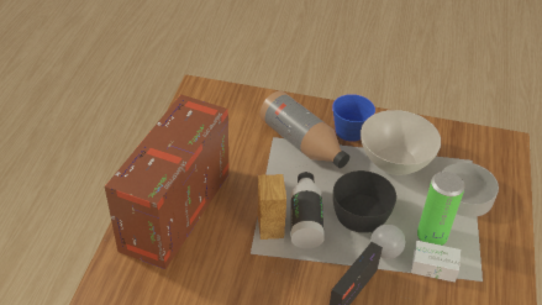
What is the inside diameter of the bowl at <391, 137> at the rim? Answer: 0.142 m
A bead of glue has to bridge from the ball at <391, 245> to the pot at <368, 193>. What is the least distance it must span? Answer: 0.011 m
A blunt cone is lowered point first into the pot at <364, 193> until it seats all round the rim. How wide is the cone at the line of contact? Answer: 0.106 m
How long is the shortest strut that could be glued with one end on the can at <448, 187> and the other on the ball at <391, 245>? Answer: 0.038 m
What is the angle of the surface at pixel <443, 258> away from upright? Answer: 90°
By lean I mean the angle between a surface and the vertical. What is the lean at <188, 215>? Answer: 0°
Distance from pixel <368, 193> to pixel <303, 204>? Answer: 0.148 m
